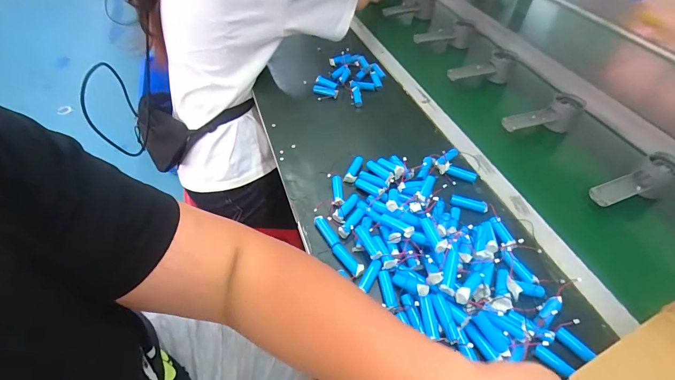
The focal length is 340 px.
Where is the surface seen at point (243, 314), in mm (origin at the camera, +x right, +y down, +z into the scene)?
(-84, 111, 305)

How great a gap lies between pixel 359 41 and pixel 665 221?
2.207ft

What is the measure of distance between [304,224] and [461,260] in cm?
21.8

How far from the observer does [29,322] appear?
18.7 centimetres

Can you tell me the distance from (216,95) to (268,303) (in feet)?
1.693

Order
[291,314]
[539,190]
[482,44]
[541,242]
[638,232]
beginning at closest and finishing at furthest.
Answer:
[291,314], [541,242], [638,232], [539,190], [482,44]

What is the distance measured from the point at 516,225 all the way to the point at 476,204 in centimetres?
6.3

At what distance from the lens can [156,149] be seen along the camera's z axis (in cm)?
73.6

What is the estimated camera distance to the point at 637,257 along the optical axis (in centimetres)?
59.3

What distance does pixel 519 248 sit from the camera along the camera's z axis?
0.472m

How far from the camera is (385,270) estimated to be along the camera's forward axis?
436mm

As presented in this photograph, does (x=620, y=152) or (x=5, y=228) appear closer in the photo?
(x=5, y=228)

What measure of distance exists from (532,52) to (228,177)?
3.010 ft

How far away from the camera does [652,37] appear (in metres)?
1.574

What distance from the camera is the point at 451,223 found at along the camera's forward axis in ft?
1.590

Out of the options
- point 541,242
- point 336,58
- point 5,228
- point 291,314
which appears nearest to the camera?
point 5,228

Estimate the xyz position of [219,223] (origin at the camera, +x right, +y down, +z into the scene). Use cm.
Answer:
(-11.5, 3.3, 33.2)

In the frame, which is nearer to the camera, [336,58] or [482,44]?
[336,58]

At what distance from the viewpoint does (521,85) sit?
736 millimetres

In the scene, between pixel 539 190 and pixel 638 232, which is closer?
pixel 638 232

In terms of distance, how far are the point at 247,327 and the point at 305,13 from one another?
0.584m

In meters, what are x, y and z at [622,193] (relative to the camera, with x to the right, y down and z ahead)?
(0.428, 0.005, 0.515)

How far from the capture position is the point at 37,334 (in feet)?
0.616
